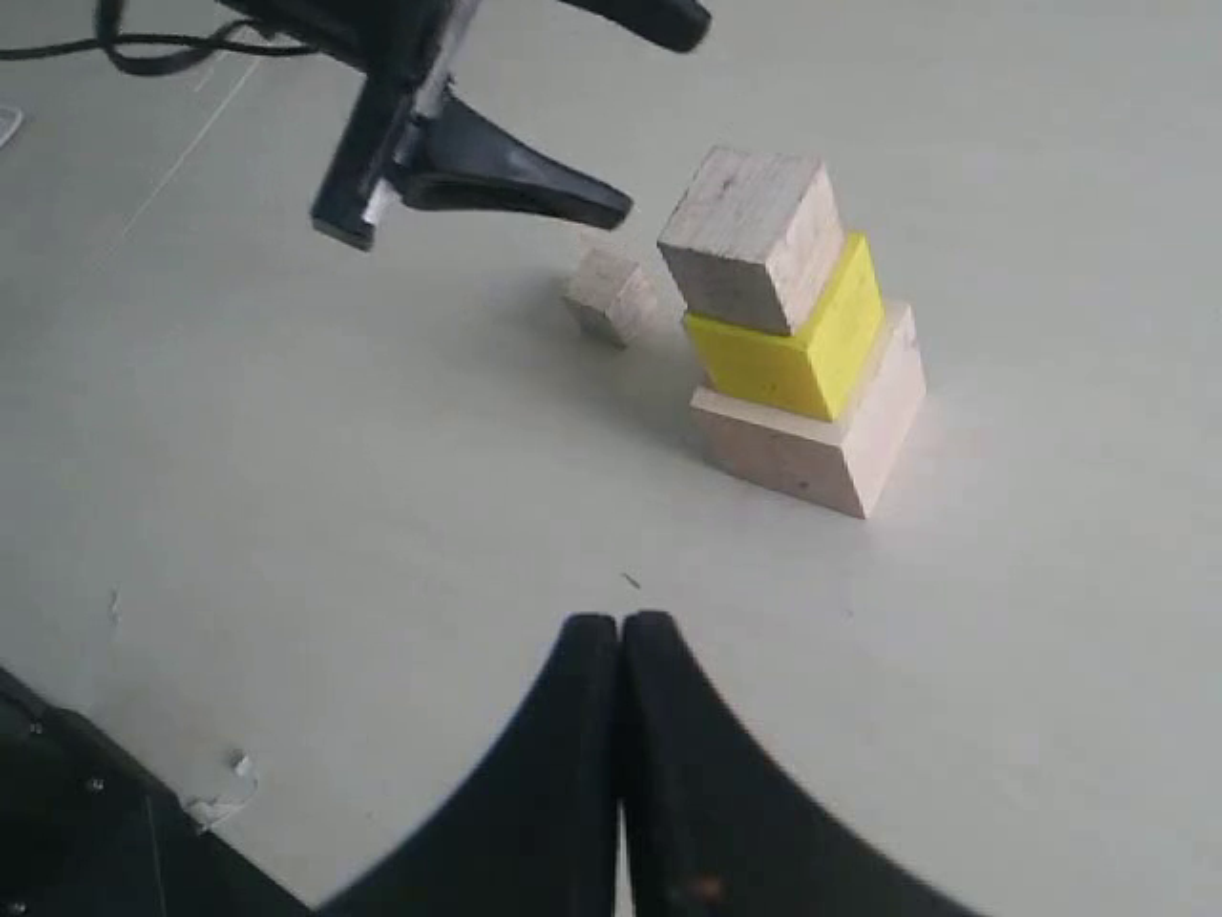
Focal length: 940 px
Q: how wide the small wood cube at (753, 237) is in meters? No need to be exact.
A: Somewhere near 0.07 m.
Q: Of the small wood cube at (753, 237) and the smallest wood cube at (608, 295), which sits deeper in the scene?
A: Probably the smallest wood cube.
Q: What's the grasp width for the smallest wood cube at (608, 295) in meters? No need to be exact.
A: roughly 0.05 m
